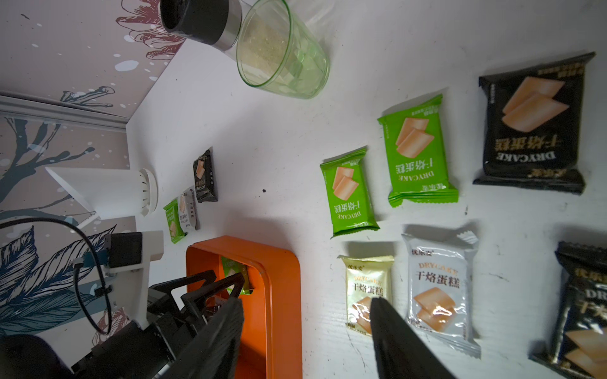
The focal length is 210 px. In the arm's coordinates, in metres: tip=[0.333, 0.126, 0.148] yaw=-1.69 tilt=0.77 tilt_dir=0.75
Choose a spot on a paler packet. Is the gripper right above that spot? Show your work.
Paler packet: pixel (439, 261)
Where the gripper would land: (390, 244)
Offset right in the image ≈ 0.042 m
Offset up in the image ≈ -0.003 m
Image right, in the arm's axes = (cos(yaw), sin(yaw)) = (cos(-1.69), sin(-1.69)) = (-0.119, -0.993)
Image up, in the arm's axes = (-sin(yaw), cos(yaw)) = (0.993, -0.119)
Move = offset right · image right + offset up · image up = 0.042 · (-0.119, -0.993) + (-0.003) · (0.993, -0.119) = (-0.008, -0.041) m
New position = tip + move = (0.333, 0.126) + (-0.008, -0.041) = (0.325, 0.085) m
Distance to move = √((-0.008)² + (-0.041)²) = 0.042 m
Lined up (within 0.02 m)? 0.042 ≥ 0.02, so no
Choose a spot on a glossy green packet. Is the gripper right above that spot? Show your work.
Glossy green packet: pixel (412, 127)
Where the gripper would land: (390, 244)
Offset right in the image ≈ 0.021 m
Offset up in the image ≈ 0.100 m
Image right, in the arm's axes = (cos(yaw), sin(yaw)) = (cos(-1.69), sin(-1.69)) = (-0.119, -0.993)
Image up, in the arm's axes = (-sin(yaw), cos(yaw)) = (0.993, -0.119)
Move = offset right · image right + offset up · image up = 0.021 · (-0.119, -0.993) + 0.100 · (0.993, -0.119) = (0.097, -0.033) m
New position = tip + move = (0.333, 0.126) + (0.097, -0.033) = (0.430, 0.093) m
Distance to move = √(0.097² + (-0.033)²) = 0.102 m
Lined up (within 0.02 m)? 0.102 ≥ 0.02, so no
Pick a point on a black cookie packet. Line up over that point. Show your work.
Black cookie packet: pixel (534, 96)
Where the gripper would land: (390, 244)
Offset right in the image ≈ 0.094 m
Offset up in the image ≈ 0.107 m
Image right, in the arm's axes = (cos(yaw), sin(yaw)) = (cos(-1.69), sin(-1.69)) = (-0.119, -0.993)
Image up, in the arm's axes = (-sin(yaw), cos(yaw)) = (0.993, -0.119)
Move = offset right · image right + offset up · image up = 0.094 · (-0.119, -0.993) + 0.107 · (0.993, -0.119) = (0.095, -0.106) m
New position = tip + move = (0.333, 0.126) + (0.095, -0.106) = (0.428, 0.020) m
Distance to move = √(0.095² + (-0.106)²) = 0.142 m
Already lined up (within 0.02 m)? 0.142 ≥ 0.02, so no
